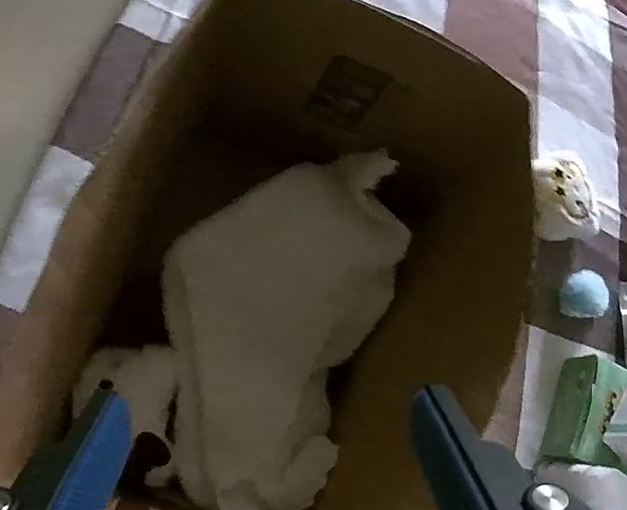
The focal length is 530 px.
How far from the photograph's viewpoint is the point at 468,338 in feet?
0.689

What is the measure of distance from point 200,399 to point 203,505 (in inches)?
2.20

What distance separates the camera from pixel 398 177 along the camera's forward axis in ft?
0.990

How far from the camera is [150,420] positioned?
245 mm

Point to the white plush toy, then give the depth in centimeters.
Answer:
[155,382], 25.2 centimeters

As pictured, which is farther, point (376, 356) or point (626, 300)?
point (626, 300)

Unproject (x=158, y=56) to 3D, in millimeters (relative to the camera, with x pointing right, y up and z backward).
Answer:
(-111, 144, -350)

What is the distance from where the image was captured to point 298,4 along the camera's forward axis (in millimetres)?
207

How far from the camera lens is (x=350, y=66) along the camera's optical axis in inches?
9.28

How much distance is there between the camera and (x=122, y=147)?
0.582 feet

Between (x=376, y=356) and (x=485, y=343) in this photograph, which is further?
(x=376, y=356)

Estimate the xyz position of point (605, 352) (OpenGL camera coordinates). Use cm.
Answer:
(25.4, -8.3, -39.9)

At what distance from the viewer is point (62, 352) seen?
206 mm

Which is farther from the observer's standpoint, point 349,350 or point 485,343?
point 349,350

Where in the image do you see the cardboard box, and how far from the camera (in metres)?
(465,286), 0.230 metres

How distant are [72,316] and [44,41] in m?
0.253

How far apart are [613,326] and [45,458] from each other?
45.3 cm

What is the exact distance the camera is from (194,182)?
0.319m

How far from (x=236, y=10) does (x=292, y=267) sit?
5.08 inches
